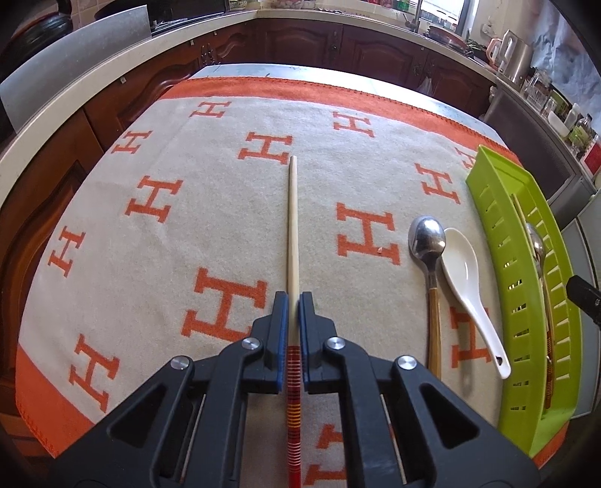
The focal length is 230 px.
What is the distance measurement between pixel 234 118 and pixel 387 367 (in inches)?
10.35

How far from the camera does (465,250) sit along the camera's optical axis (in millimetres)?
149

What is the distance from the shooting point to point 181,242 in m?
0.149

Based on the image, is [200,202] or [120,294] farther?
[200,202]

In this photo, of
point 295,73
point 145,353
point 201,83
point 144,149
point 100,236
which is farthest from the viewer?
point 295,73

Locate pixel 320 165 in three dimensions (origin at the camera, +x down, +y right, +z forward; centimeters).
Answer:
(-6.2, 2.3, 19.6)

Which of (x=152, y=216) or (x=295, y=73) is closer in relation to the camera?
(x=152, y=216)

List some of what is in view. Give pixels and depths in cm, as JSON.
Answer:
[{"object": "cloth", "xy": [150, 233], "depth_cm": 15.0}]

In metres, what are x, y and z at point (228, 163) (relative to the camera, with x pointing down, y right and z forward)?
(-0.064, -0.057, 0.191)

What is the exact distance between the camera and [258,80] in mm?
296

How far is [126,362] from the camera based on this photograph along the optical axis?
0.101 metres

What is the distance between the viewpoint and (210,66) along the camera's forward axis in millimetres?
363

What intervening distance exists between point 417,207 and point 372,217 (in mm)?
49

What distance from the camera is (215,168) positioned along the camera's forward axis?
18.8 centimetres

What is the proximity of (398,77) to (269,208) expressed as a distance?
3.225 ft

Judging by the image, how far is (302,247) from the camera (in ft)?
0.500

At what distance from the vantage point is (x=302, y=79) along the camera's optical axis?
31.5 cm

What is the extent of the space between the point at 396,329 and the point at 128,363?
171 millimetres
